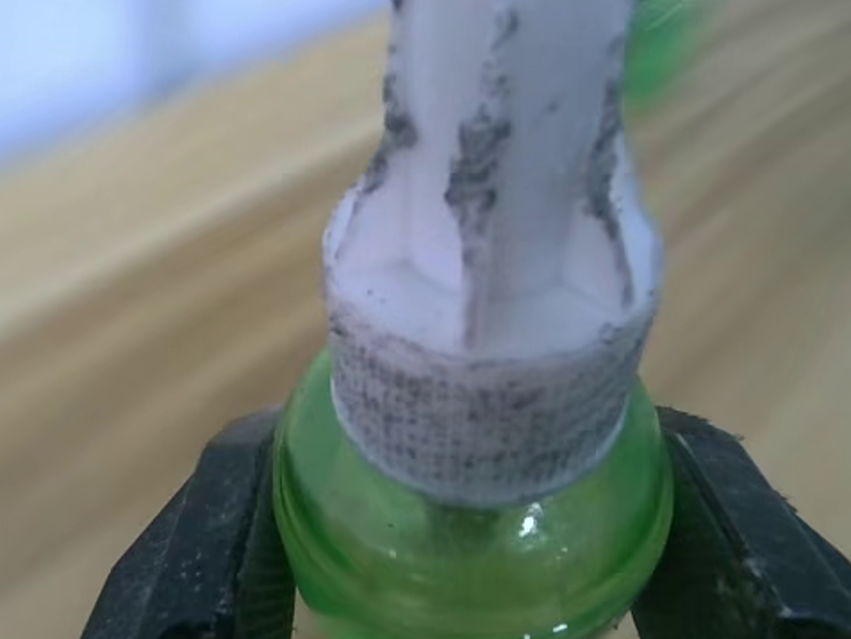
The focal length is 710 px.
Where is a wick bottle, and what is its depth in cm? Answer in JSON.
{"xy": [473, 493], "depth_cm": 5.8}
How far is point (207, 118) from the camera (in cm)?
20.9
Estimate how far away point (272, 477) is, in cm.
7.3
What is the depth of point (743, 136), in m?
0.220
